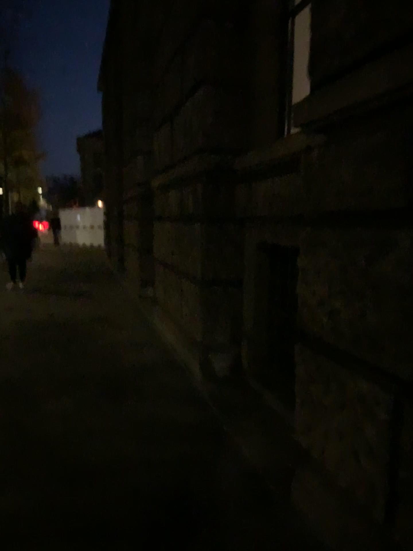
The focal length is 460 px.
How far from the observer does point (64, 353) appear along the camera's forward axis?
4.48 m

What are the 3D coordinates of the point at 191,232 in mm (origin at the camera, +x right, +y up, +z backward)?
(-124, 324, -4047)

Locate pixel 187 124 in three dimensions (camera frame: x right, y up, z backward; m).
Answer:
(-0.16, 1.25, -3.98)

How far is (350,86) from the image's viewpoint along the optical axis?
5.09 feet

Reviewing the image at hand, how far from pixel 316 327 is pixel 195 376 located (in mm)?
2108

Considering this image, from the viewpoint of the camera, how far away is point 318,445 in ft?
6.20

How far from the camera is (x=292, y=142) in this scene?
2.61m

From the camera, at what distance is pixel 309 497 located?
6.41 feet

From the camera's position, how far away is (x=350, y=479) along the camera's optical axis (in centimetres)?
167

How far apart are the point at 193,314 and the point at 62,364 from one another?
4.15ft

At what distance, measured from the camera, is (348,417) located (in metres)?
1.66

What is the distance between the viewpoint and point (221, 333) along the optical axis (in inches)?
146

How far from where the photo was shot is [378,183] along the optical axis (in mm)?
1463

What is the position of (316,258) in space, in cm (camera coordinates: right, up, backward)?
(45, 5, -188)
